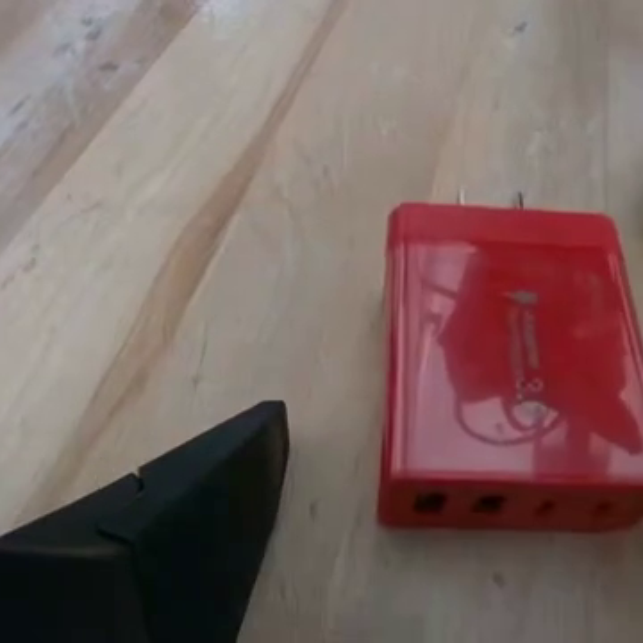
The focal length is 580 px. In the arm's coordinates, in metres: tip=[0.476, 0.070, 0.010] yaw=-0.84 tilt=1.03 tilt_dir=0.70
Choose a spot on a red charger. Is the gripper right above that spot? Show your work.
Red charger: pixel (522, 365)
Where the gripper would land: (459, 419)
Offset right in the image ≈ 0.007 m
Offset up in the image ≈ -0.001 m
Image right, in the arm's axes = (cos(yaw), sin(yaw)) = (cos(-0.84), sin(-0.84)) = (0.667, -0.745)
Image up, in the arm's axes = (-sin(yaw), cos(yaw)) = (0.745, 0.667)
Move = offset right × image right + offset up × image up = 0.007 × (0.667, -0.745) + (-0.001) × (0.745, 0.667) = (0.004, -0.006) m
Goal = tip + move = (0.476, 0.070) + (0.004, -0.006) = (0.480, 0.064) m
Distance to move = √(0.004² + (-0.006)²) = 0.007 m
Lined up (within 0.02 m)? 0.007 < 0.02, so yes
